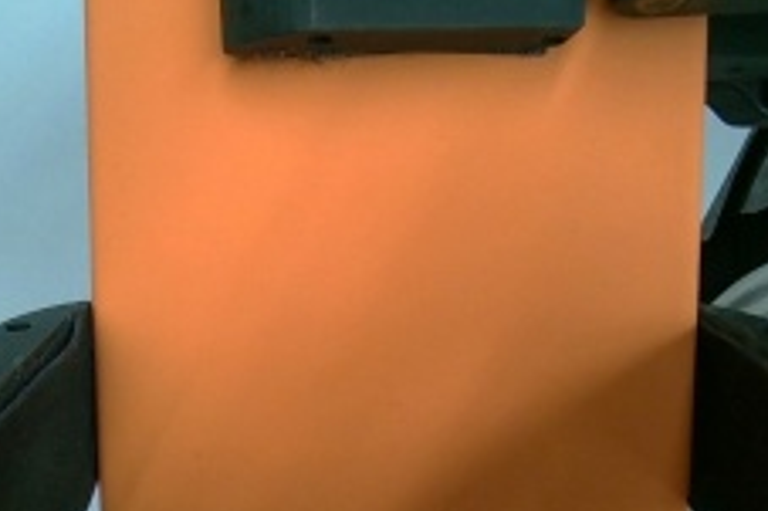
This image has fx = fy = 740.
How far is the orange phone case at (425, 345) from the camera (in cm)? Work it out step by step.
True size ~ 6.9 cm
Opposite edges: (99, 345), (691, 345)
Size in pixels = 691 - 99 = 592 px
Distance = focal length * true size / size in pixels = 740 * 6.9 / 592 = 8.6 cm
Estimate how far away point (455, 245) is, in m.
0.083
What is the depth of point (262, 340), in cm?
8.4
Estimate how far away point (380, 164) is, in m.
0.082
